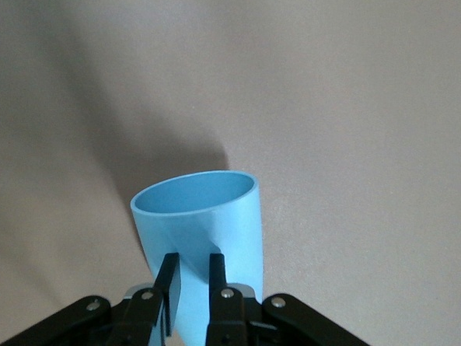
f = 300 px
### Do we move right or left to line up with the cup seen at 220,214?
Right.

### As viewed from the wrist camera, by how much is the cup seen at 220,214 above or below the gripper's line?
Up by 3.3 cm.

